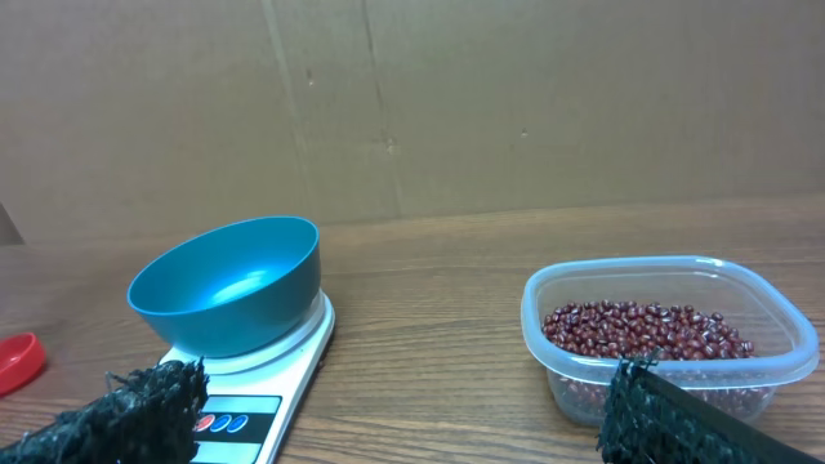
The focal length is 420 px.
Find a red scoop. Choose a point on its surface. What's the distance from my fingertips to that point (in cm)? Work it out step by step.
Where the fingertips would meet: at (408, 383), depth ~ 9.5 cm
Red scoop: at (21, 348), depth ~ 43.1 cm
Forward = object depth - fingertip depth = 43.1 - 9.5 = 33.6 cm
Right of the fingertips ~ -40.3 cm
Down from the fingertips ~ 8.9 cm
Total distance = sqrt(forward**2 + right**2 + down**2) = sqrt(33.6**2 + (-40.3)**2 + 8.9**2) = 53.2 cm
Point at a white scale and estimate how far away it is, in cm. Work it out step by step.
Position in the image: (262, 379)
Edge pixels: (215, 358), (302, 398)
Apparent span = sqrt((302 - 215)**2 + (398 - 358)**2) = 96 px
True span ~ 8.1 cm
Depth = focal length * true span / apparent span = 420 * 8.1 / 96 = 35.4 cm
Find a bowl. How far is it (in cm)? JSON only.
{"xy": [208, 309], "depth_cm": 30.3}
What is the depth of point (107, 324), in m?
0.509
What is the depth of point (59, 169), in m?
0.750
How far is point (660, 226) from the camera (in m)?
0.505
